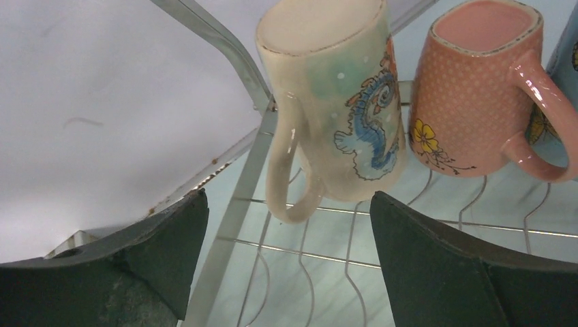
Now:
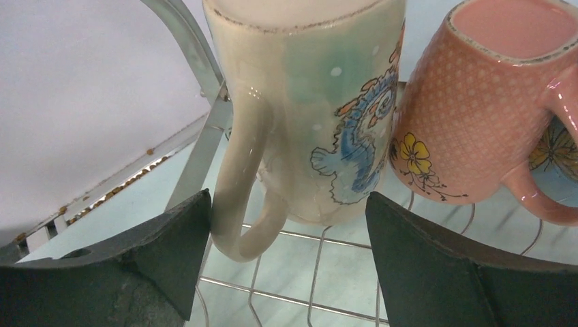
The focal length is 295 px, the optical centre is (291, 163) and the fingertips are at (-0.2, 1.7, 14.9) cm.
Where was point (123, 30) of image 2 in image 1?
[194, 65]
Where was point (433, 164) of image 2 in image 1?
[439, 142]
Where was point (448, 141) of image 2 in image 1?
[446, 121]
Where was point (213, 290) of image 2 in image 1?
[273, 258]
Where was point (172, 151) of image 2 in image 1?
[232, 159]
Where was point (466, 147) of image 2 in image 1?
[460, 124]
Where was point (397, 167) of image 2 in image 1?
[415, 150]
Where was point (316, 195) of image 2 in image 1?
[343, 171]
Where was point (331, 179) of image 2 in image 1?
[353, 157]
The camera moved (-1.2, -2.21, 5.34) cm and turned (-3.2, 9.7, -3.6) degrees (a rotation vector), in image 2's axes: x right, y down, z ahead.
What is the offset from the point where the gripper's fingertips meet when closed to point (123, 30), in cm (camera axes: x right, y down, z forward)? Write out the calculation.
In image 1: (194, 65)
Lens distortion: small, but there's too little parallax to triangulate reliably
Depth ~ 27.8 cm
Right of the camera ~ -16.1 cm
Down from the camera ~ -12.7 cm
From the fingertips = (right, down, depth) - fingertips = (-16.1, -12.7, 27.8) - (-0.2, 1.7, 14.9) = (-15.9, -14.4, 12.9) cm
Between the fingers? no
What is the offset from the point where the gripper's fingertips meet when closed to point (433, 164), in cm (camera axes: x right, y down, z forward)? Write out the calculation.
In image 1: (439, 142)
Lens distortion: small
Without the rotation = (439, 142) rotated by (3.2, -9.7, 3.6) degrees = (383, 135)
Shift in x = 383 - 433 = -50 px
Pixels from centre = 383 - 291 = 92 px
Depth = (focal length * move right - pixels from centre * move ahead) / shift = (295 * (-1.2) - 92 * 5.34) / (-50) = (-354 - 491.28) / (-50) = -845.28 / (-50) = 16.9 cm
Right of the camera = (x - centre x) * depth / focal length = (433 - 291) * 16.9 / 295 = 8.1 cm
Down from the camera = (y - centre y) * depth / focal length = (164 - 163) * 16.9 / 295 = 0.1 cm
From the fingertips = (right, down, depth) - fingertips = (8.1, 0.1, 16.9) - (-0.2, 1.7, 14.9) = (8.3, -1.6, 2.0) cm
Between the fingers? no
